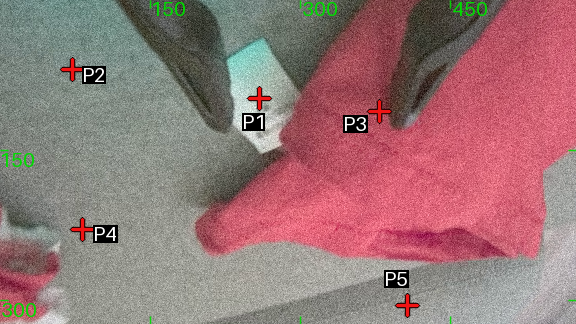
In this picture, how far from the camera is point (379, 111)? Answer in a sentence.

The depth is 11.1 centimetres.

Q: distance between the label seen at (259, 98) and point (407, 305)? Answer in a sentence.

They're about 37.7 centimetres apart.

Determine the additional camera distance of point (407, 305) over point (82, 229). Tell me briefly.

About 25.9 centimetres.

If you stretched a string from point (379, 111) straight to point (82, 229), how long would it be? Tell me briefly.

Roughly 13.3 centimetres.

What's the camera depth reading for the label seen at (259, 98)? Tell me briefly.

Estimated at 12.9 centimetres.

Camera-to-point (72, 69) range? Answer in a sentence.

Its depth is about 11.5 centimetres.

